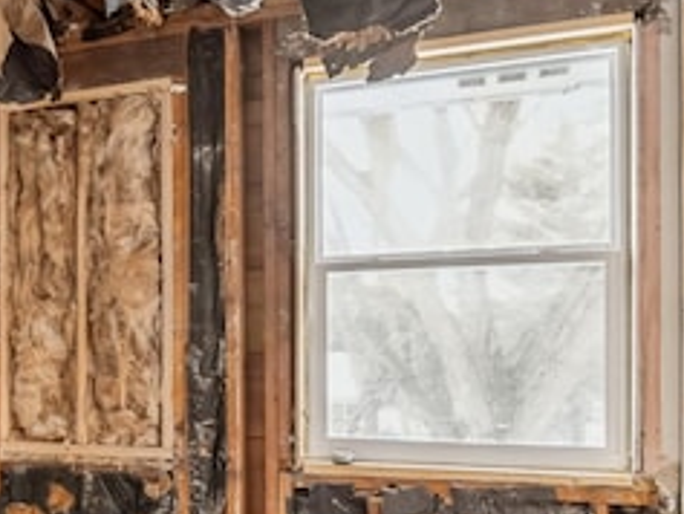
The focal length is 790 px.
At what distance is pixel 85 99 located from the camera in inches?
122

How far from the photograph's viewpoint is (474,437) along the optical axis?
2.67 metres

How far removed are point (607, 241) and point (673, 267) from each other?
20cm

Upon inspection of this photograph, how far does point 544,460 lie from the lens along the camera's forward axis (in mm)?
2620

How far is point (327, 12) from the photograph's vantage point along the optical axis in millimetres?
2580

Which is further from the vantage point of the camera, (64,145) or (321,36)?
(64,145)

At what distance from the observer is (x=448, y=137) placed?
113 inches

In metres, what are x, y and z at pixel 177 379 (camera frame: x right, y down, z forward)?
(-0.62, 0.46, 2.86)

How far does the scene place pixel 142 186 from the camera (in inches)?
119

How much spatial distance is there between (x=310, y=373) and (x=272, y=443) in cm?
28

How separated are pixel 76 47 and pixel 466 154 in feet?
5.06

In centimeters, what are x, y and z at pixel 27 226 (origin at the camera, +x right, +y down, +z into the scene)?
(-127, -12, 309)

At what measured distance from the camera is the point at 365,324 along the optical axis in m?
2.81

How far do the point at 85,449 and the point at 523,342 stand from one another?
1.65m

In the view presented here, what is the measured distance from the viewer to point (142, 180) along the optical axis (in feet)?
9.89

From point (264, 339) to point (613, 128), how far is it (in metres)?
1.30

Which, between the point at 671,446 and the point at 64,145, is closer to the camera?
the point at 671,446

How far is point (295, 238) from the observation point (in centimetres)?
284

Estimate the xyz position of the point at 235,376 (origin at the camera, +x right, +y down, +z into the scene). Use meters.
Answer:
(-0.39, 0.43, 2.79)

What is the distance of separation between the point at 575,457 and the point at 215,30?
6.33 feet
